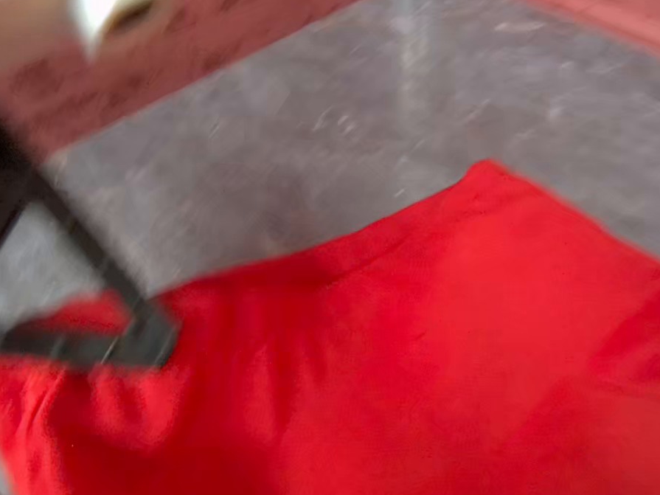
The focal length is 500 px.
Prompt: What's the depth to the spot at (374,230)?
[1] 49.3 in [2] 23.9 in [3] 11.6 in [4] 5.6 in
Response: 3

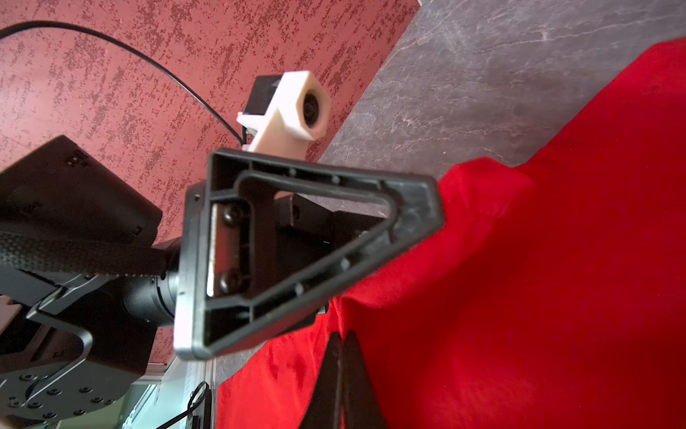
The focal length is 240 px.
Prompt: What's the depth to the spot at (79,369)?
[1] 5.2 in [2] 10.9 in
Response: 1

